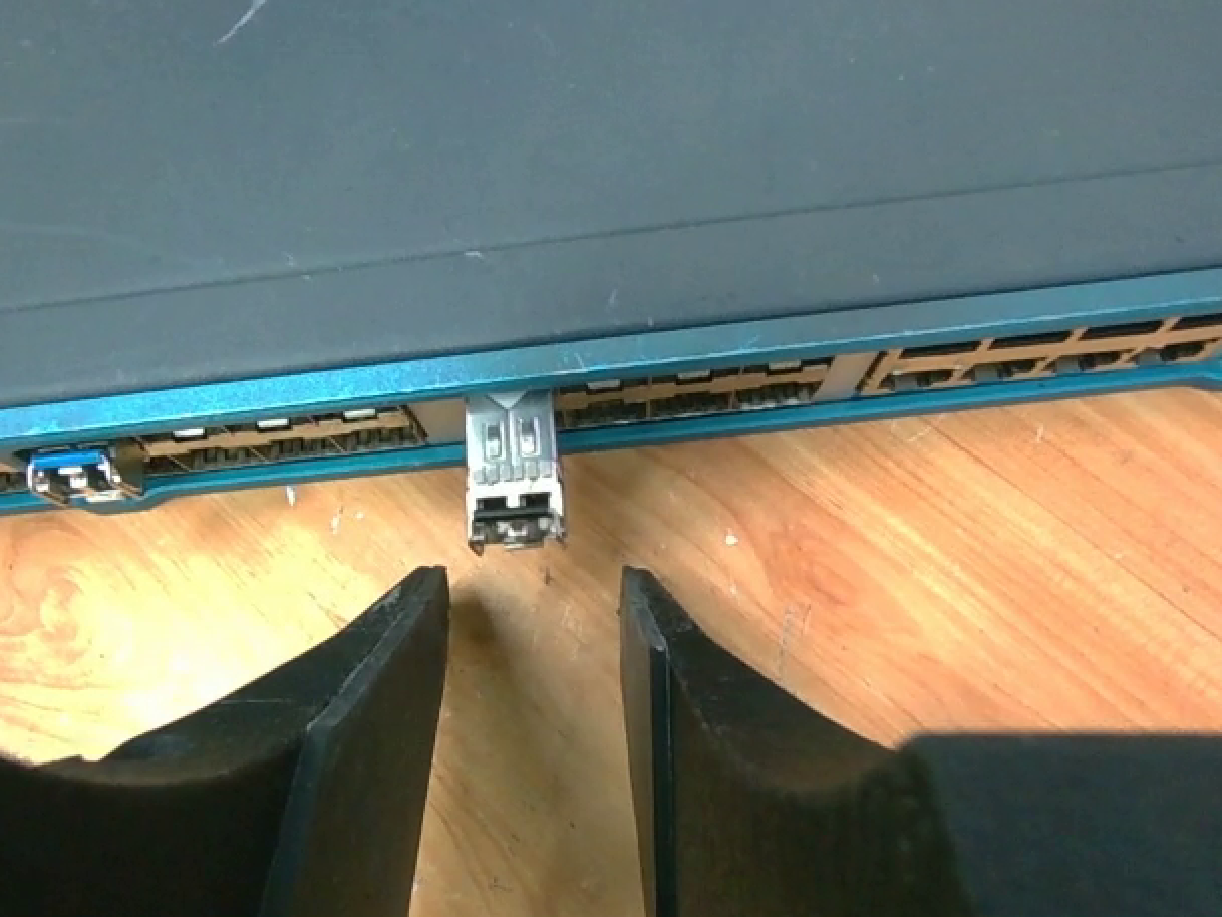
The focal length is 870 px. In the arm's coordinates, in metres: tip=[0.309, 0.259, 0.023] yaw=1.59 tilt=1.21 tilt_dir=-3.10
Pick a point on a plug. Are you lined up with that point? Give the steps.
Plug: pixel (512, 478)
Spot straight below the gripper: (531, 589)
Error right in the picture: about 0.000 m
Error up in the picture: about 0.010 m
Picture right, in the arm's axes = (cos(yaw), sin(yaw)) = (cos(1.59), sin(1.59)) = (-0.019, 1.000)
Picture up, in the arm's axes = (-sin(yaw), cos(yaw)) = (-1.000, -0.019)
Move = error right * picture right + error up * picture up = 0.000 * (-0.019, 1.000) + 0.010 * (-1.000, -0.019) = (-0.010, 0.000) m
New position = tip + move = (0.309, 0.259) + (-0.010, 0.000) = (0.299, 0.259) m
Length of the move = sqrt((-0.010)^2 + 0.000^2) = 0.010 m
Lined up (within 0.02 m)? 0.010 < 0.02, so yes
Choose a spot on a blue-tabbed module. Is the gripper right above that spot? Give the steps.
Blue-tabbed module: pixel (77, 474)
Spot straight below the gripper: (531, 589)
Error right in the picture: about -0.068 m
Error up in the picture: about 0.012 m
Picture right, in the arm's axes = (cos(yaw), sin(yaw)) = (cos(1.59), sin(1.59)) = (-0.019, 1.000)
Picture up, in the arm's axes = (-sin(yaw), cos(yaw)) = (-1.000, -0.019)
Move = error right * picture right + error up * picture up = -0.068 * (-0.019, 1.000) + 0.012 * (-1.000, -0.019) = (-0.011, -0.068) m
New position = tip + move = (0.309, 0.259) + (-0.011, -0.068) = (0.298, 0.191) m
Length of the move = sqrt((-0.011)^2 + (-0.068)^2) = 0.069 m
Lined up (within 0.02 m)? 0.069 >= 0.02, so no
